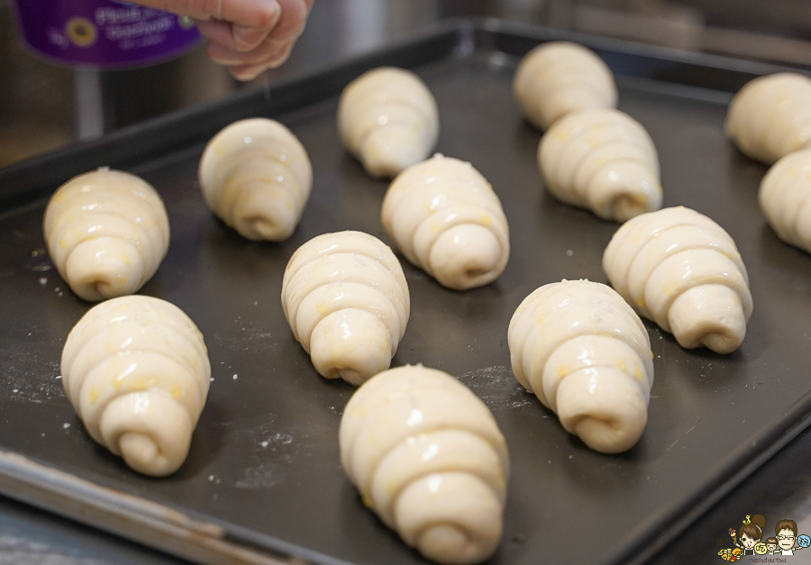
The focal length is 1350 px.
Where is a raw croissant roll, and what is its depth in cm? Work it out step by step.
Location: (138, 380)
Opposite edges: (116, 299), (163, 474)
Span in pixels = √((163 − 116)² + (474 − 299)²) = 181 px
Actual span ≈ 7.3 cm
Distance from the camera = focal length × actual span / span in pixels = 1350 × 7.3 / 181 = 54.4 cm
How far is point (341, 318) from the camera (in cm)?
59.6
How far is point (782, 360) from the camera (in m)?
0.62
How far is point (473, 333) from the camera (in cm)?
64.7
